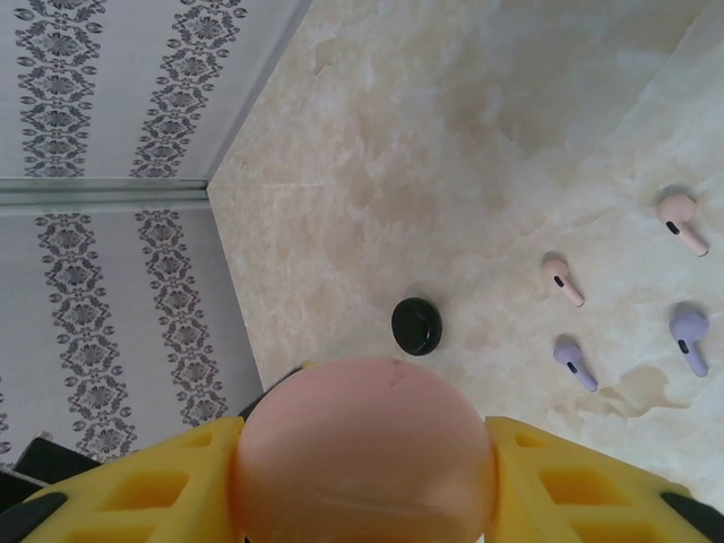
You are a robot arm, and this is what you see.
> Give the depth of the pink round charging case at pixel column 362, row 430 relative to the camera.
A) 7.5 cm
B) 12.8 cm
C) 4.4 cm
A) 7.5 cm
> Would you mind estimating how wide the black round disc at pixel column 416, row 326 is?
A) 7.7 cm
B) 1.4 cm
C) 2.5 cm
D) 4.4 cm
D) 4.4 cm
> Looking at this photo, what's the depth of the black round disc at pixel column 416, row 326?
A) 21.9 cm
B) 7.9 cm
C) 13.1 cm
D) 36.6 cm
D) 36.6 cm
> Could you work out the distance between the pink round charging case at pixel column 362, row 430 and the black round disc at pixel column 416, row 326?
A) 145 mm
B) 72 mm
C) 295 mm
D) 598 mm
C) 295 mm
